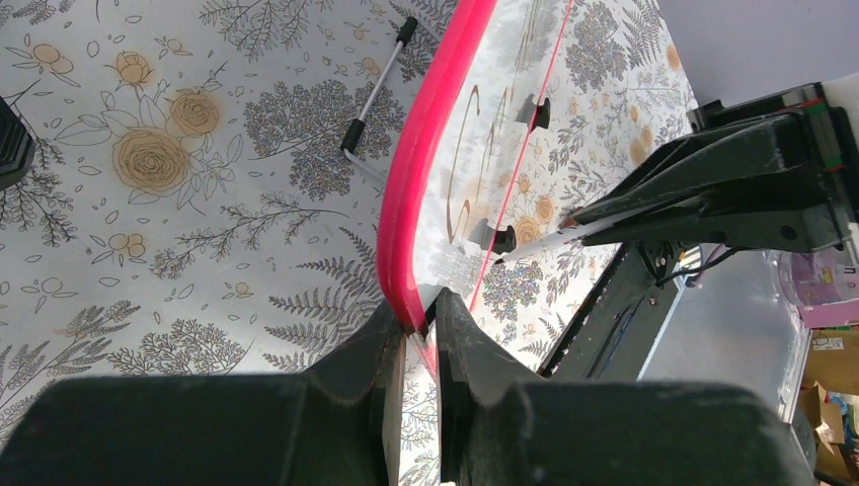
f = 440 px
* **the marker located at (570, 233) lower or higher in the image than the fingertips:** higher
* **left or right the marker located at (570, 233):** right
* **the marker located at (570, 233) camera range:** 271 millimeters
